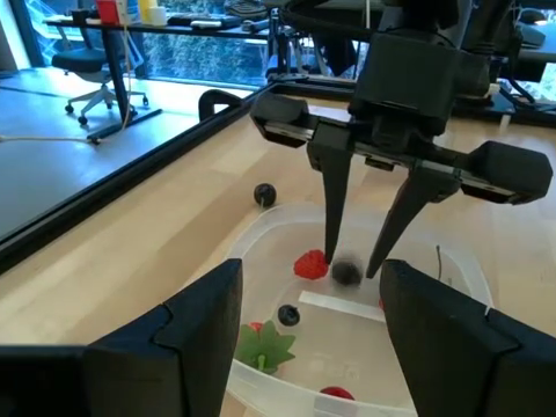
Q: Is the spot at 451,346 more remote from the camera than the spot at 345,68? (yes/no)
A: No
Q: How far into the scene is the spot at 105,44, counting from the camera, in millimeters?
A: 2433 millimeters
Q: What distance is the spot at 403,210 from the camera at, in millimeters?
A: 233 millimeters
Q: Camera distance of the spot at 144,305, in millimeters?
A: 279 millimeters
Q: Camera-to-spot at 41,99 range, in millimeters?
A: 3170 millimeters
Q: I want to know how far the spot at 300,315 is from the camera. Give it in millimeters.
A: 268 millimeters
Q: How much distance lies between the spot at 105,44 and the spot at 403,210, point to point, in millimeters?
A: 2721 millimeters
